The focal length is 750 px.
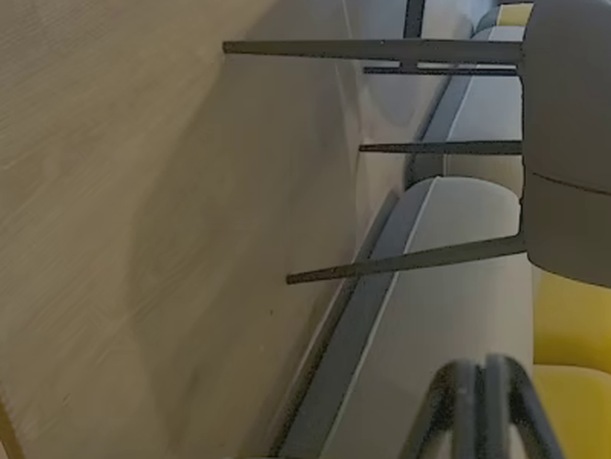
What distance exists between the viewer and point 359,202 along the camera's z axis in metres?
1.639

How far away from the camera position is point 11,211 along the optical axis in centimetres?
73.0

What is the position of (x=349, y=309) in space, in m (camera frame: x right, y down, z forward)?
(0.082, 0.151, 1.439)

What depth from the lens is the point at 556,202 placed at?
1050mm

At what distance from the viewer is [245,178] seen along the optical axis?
114.8cm

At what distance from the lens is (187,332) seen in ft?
3.269

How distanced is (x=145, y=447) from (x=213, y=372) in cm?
16.2

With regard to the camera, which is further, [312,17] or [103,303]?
[312,17]

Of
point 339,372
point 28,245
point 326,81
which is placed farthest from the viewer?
point 326,81

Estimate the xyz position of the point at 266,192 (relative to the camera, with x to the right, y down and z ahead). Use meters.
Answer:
(-0.056, -0.059, 1.218)

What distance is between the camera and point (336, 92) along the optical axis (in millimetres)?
1503

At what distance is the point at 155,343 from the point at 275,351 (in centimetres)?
33.7

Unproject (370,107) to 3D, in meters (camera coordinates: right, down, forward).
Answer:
(0.145, -0.271, 1.690)

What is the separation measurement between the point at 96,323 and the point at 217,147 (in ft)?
1.075

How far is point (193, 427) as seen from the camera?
3.312ft

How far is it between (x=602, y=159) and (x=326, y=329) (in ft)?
2.205

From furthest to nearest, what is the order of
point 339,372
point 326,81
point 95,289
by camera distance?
point 326,81
point 339,372
point 95,289

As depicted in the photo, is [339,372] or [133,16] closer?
[133,16]

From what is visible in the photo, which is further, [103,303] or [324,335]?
[324,335]

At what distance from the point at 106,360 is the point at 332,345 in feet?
1.856

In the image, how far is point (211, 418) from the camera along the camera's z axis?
3.456ft

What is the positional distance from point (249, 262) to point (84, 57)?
421 mm

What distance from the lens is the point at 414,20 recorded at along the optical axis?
5.896ft
